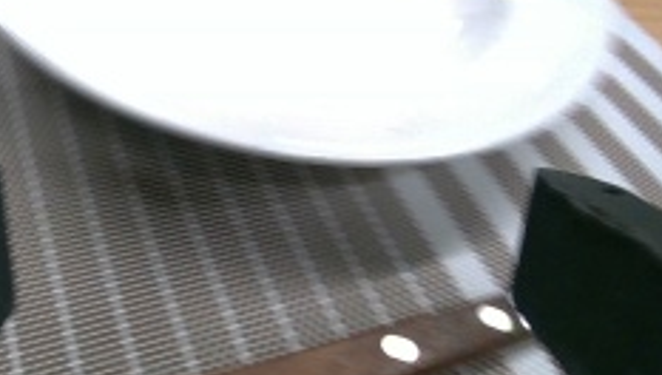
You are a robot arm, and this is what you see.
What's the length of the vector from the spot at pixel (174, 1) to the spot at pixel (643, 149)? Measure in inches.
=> Around 6.7in
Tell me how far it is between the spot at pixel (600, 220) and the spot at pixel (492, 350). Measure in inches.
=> Around 3.2in
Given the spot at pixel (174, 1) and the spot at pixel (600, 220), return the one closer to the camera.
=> The spot at pixel (600, 220)
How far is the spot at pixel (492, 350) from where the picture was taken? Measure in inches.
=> Around 6.3in
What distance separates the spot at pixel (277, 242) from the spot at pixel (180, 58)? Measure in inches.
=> Around 2.9in
